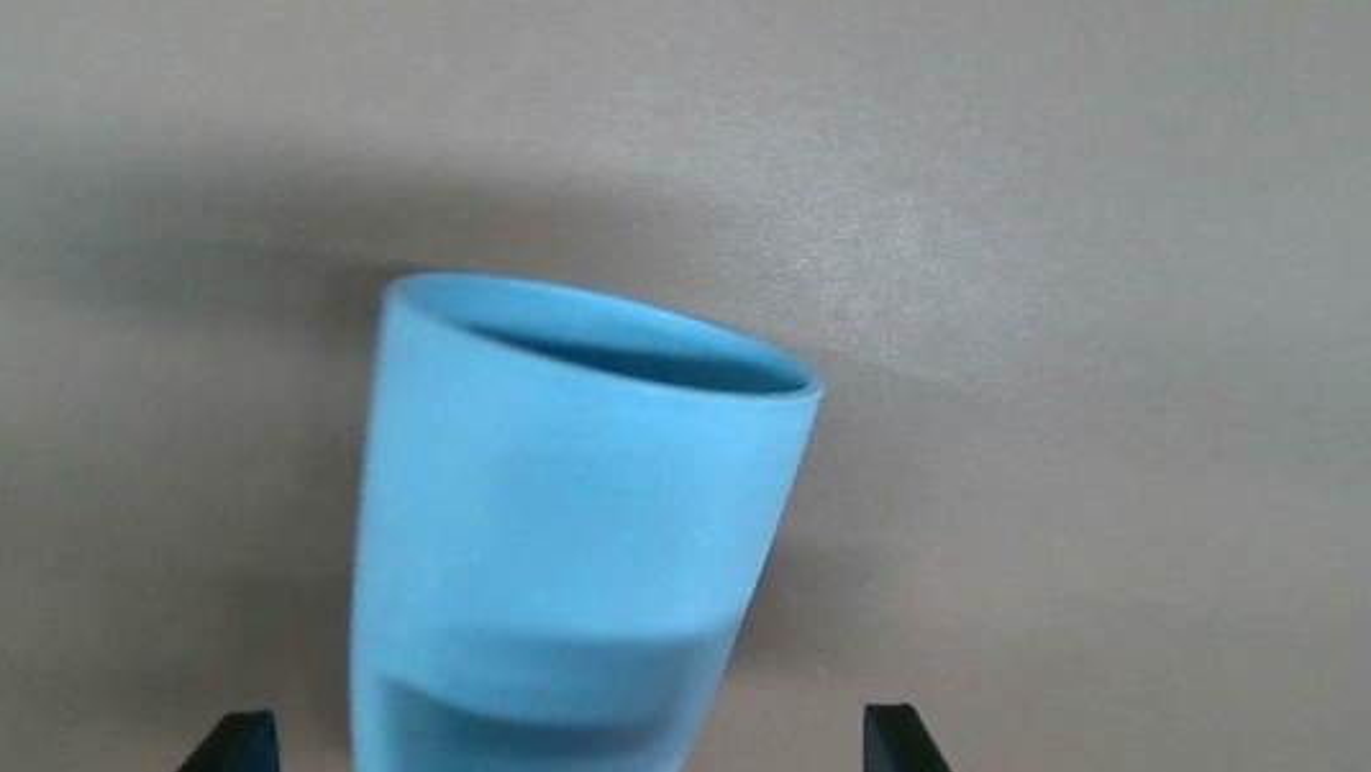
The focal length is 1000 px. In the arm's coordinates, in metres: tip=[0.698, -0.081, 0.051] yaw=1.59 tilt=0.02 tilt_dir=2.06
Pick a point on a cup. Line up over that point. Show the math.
Cup: at (585, 452)
Spot straight below the gripper: (574, 726)
Offset right in the image ≈ 0.003 m
Offset up in the image ≈ 0.049 m
Image right, in the arm's axes = (cos(yaw), sin(yaw)) = (cos(1.59), sin(1.59)) = (-0.019, 1.000)
Image up, in the arm's axes = (-sin(yaw), cos(yaw)) = (-1.000, -0.019)
Move = offset right × image right + offset up × image up = 0.003 × (-0.019, 1.000) + 0.049 × (-1.000, -0.019) = (-0.049, 0.002) m
Target = tip + move = (0.698, -0.081) + (-0.049, 0.002) = (0.649, -0.079) m
Length of the move = √((-0.049)² + 0.002²) = 0.049 m
Lined up already (within 0.02 m)? 0.049 ≥ 0.02, so no
